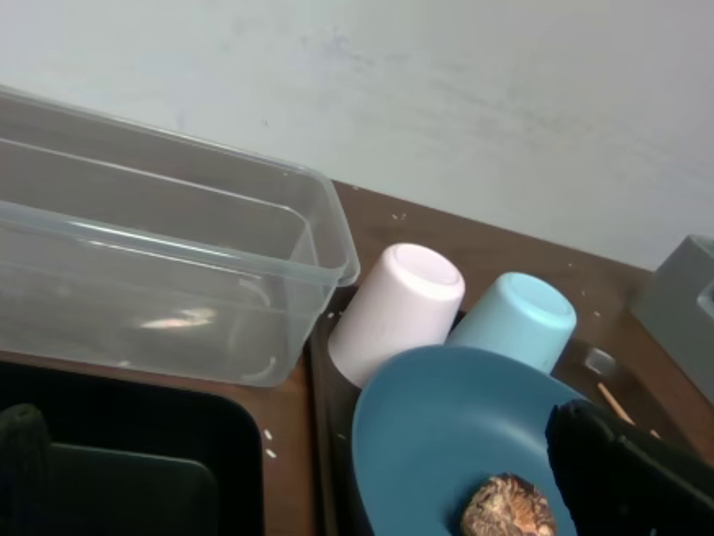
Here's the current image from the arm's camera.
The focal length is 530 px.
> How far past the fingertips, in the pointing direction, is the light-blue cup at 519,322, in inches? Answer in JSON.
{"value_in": 8.5}
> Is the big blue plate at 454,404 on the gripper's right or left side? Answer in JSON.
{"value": "right"}
